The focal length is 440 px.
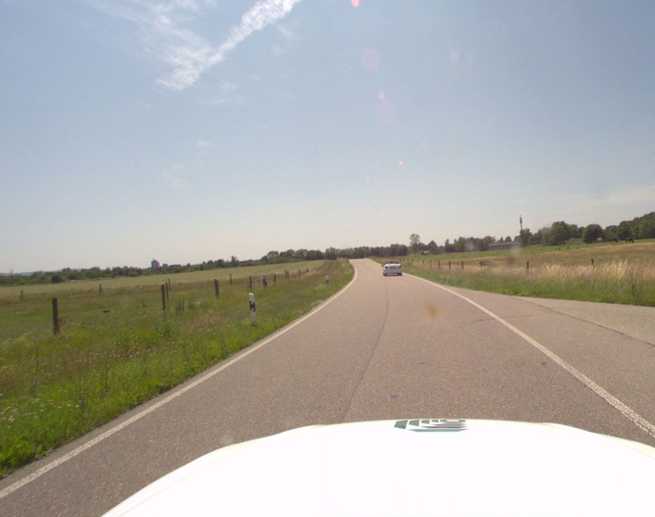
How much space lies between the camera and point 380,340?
8.25m

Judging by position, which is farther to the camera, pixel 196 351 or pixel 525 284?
pixel 525 284

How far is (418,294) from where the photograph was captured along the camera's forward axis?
1892 cm

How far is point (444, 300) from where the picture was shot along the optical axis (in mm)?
15279

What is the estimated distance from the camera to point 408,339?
8.23 m

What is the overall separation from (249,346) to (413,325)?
11.8 ft

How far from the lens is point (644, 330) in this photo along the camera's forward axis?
7289mm

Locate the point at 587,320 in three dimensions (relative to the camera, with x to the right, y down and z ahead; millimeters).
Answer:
(5850, 1403, 8895)

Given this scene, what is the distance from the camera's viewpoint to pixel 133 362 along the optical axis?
28.4 ft

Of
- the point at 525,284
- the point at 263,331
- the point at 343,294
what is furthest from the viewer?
the point at 343,294

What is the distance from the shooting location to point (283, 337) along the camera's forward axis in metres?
10.7

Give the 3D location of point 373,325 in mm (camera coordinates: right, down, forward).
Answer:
(1173, 1577, 10489)

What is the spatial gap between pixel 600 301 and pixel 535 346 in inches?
278

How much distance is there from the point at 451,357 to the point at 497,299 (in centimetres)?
917

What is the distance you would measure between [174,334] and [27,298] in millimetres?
54045

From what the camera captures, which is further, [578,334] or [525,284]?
[525,284]

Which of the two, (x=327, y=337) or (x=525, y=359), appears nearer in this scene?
(x=525, y=359)

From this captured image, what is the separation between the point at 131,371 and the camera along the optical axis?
24.1 feet

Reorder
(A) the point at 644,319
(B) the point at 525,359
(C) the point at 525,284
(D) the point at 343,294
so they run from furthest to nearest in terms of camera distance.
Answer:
(D) the point at 343,294, (C) the point at 525,284, (A) the point at 644,319, (B) the point at 525,359

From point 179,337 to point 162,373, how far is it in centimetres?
286

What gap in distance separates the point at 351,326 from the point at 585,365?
20.6 feet

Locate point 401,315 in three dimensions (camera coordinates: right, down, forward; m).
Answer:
(2.06, 1.54, 11.74)

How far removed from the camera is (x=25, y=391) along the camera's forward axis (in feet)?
25.3
